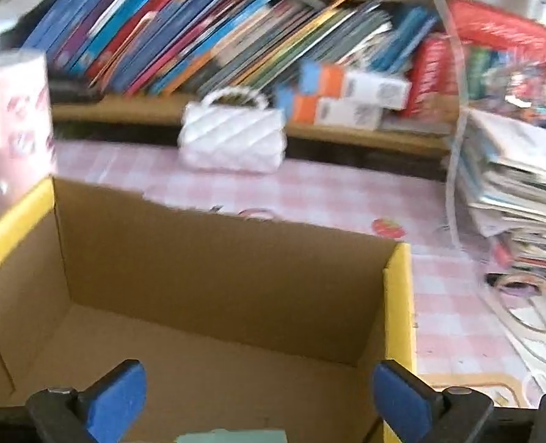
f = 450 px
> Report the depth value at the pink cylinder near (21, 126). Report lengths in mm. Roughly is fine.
382 millimeters or so.
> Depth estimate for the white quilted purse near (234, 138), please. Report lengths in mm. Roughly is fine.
The white quilted purse near (234, 138) sits about 524 millimeters away.
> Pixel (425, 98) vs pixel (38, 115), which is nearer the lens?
That's pixel (38, 115).
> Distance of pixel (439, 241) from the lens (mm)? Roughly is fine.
Looks like 482 millimeters.
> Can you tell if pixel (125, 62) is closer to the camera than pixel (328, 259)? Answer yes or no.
No
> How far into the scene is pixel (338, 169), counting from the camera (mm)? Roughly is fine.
593 millimeters or so.
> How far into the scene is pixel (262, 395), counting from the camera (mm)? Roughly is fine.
Estimated at 295 millimeters.
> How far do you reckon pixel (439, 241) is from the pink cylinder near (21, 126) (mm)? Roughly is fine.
Roughly 449 millimeters in a straight line.
